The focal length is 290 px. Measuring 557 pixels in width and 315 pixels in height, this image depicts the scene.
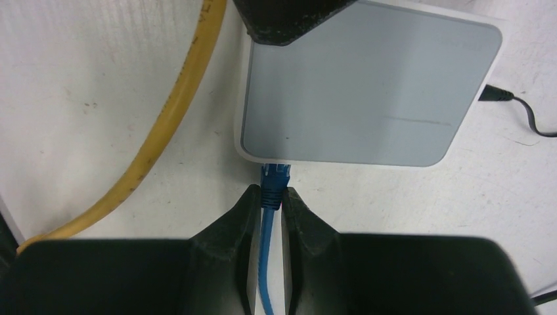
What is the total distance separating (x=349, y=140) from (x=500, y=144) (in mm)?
114

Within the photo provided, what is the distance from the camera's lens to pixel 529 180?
0.189m

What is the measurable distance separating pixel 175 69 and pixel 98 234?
10.4cm

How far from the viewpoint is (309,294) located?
0.189 feet

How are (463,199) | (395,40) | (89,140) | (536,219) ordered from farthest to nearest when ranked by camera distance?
1. (536,219)
2. (463,199)
3. (89,140)
4. (395,40)

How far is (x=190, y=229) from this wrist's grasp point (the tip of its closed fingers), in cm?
5.4

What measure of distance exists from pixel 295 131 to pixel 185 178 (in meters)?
0.065

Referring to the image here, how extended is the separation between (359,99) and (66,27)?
11.3 cm

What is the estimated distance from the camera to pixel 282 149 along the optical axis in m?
0.118

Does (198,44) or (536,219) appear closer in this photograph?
(198,44)

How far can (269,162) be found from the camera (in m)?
0.122

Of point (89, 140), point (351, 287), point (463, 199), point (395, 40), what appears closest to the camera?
point (351, 287)

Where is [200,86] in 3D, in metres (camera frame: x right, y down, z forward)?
(-0.033, -0.030, 0.123)

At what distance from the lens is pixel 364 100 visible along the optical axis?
0.367 ft

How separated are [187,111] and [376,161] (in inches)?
3.44

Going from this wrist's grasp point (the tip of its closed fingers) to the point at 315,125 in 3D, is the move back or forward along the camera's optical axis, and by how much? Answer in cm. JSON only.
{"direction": "back", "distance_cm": 3.5}

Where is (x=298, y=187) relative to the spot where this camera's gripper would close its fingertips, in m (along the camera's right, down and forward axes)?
(0.015, -0.001, 0.011)

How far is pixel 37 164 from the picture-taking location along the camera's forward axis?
12.9cm

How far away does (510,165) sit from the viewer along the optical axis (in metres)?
0.178

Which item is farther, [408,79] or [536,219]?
[536,219]

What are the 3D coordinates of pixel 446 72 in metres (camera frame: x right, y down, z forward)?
(0.066, -0.033, 0.110)

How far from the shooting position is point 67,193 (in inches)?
5.48

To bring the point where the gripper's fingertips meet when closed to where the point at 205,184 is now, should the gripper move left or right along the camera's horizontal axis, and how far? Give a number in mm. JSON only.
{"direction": "left", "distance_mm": 34}

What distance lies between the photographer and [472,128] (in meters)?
0.158

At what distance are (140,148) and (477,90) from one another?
14.7cm

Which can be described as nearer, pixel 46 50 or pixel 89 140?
pixel 46 50

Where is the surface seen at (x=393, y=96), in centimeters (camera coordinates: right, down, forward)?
(4.6, -2.4, 11.2)
